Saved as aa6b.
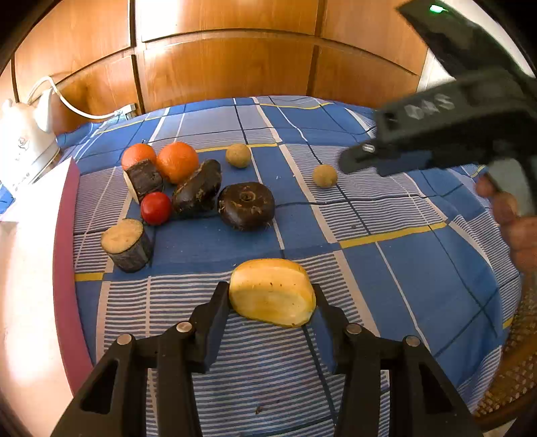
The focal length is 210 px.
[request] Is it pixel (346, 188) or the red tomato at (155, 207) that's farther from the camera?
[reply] pixel (346, 188)
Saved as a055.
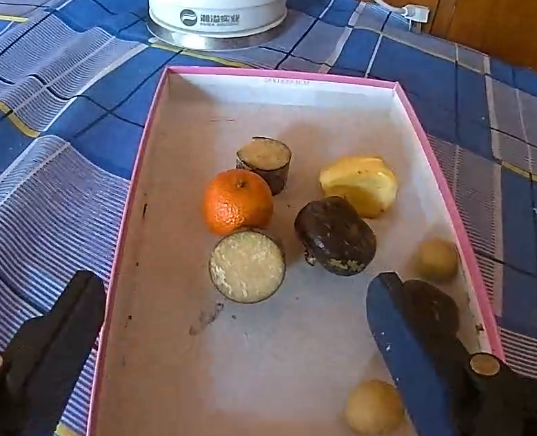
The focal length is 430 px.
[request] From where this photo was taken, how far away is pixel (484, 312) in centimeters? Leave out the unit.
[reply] 20.2
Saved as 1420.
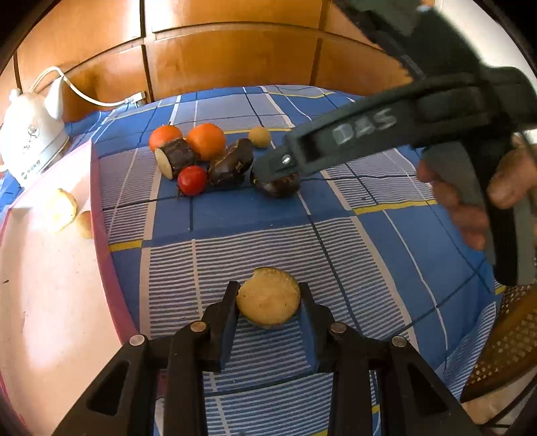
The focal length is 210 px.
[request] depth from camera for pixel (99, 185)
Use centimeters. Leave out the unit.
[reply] 16.7
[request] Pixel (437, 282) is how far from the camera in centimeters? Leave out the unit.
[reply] 13.7
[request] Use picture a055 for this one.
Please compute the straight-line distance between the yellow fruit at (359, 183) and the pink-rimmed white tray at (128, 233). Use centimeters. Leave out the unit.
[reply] 14.0
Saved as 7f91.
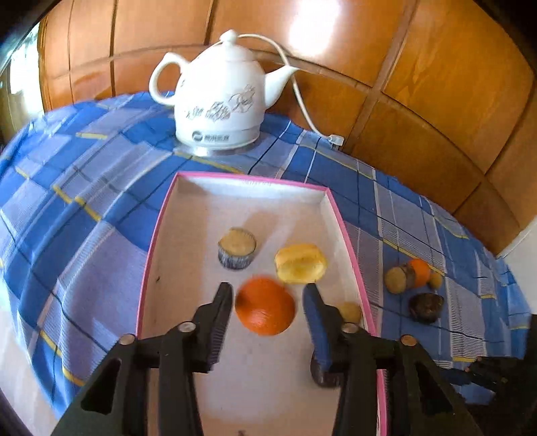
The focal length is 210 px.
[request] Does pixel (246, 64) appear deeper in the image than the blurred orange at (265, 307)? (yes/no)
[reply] yes
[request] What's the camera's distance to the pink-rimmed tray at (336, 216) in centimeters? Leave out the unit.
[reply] 22.8
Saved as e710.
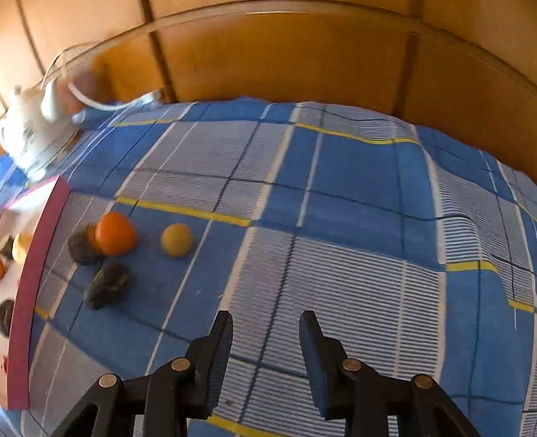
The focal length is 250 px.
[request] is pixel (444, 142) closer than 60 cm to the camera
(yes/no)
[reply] yes
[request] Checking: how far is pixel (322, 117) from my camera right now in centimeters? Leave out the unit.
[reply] 31.1
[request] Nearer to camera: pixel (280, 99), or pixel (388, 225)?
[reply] pixel (388, 225)
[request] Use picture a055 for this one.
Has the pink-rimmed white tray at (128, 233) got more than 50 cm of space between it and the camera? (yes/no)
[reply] no
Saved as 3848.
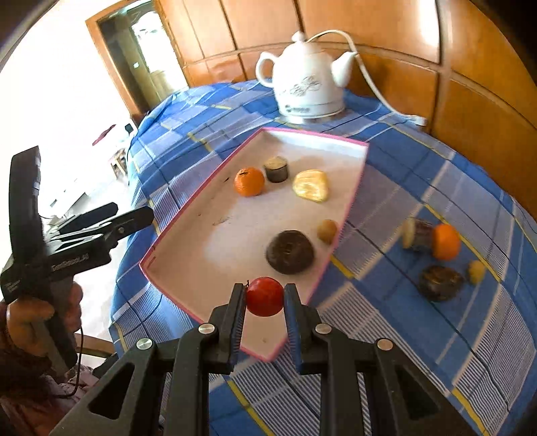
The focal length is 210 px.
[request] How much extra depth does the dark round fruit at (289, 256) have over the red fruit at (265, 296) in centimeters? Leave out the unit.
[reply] 7.2
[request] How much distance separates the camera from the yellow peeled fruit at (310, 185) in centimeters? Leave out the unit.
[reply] 24.1
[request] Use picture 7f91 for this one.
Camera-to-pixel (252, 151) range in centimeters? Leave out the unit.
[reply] 32.6
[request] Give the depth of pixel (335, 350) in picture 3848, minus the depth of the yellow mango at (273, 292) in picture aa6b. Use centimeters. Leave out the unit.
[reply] -3.5
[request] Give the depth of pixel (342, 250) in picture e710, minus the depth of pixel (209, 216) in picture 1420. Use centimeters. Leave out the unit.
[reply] 3.1
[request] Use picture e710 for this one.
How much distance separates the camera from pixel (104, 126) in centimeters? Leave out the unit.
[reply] 38.6
